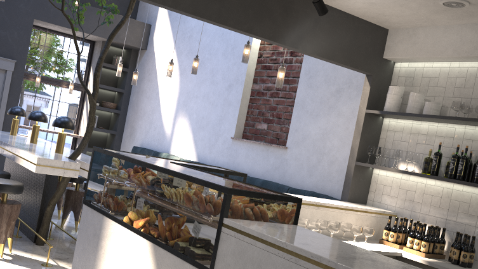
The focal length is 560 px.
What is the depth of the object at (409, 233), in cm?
546.4
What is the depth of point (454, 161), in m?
5.071
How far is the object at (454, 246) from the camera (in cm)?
505.0
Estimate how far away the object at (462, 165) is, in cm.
503.6
